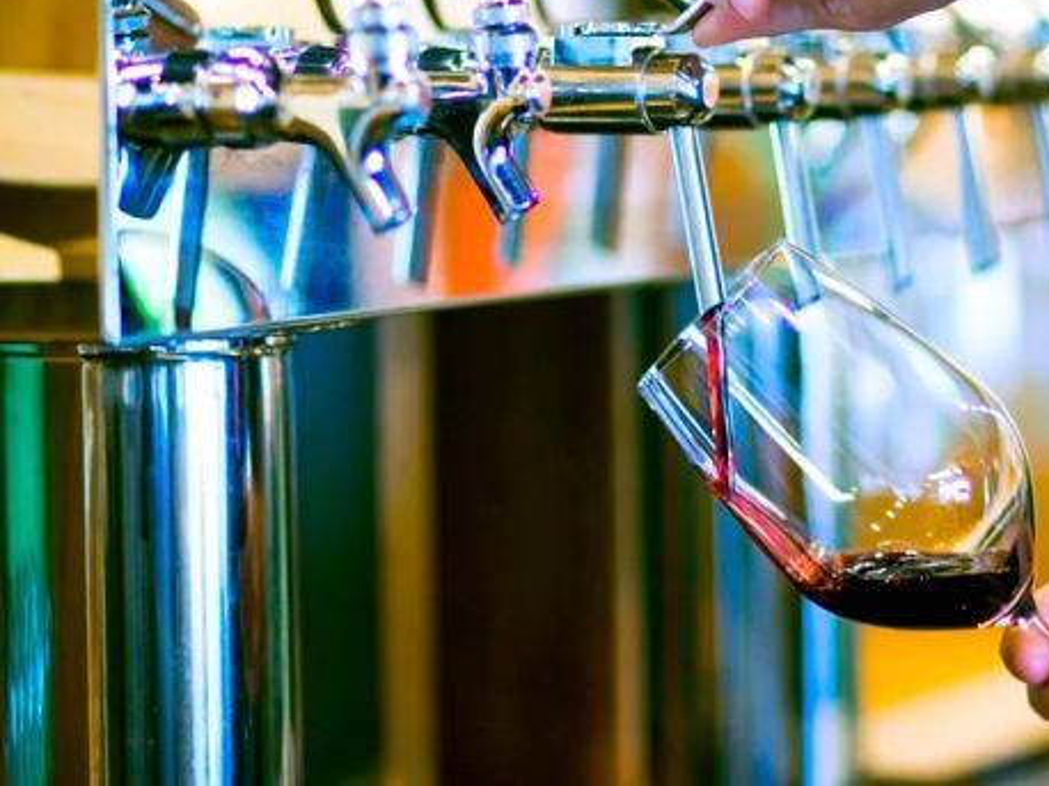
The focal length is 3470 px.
Comparing the metal pipe at <697, 216> and the point at <603, 608>, the smaller distance from the camera belongs to the metal pipe at <697, 216>.
Out of the point at <853, 99> and the point at <271, 303>, closest to the camera is the point at <271, 303>.
Seen from the camera, the point at <147, 537> lies at a depth of 1.18 m.
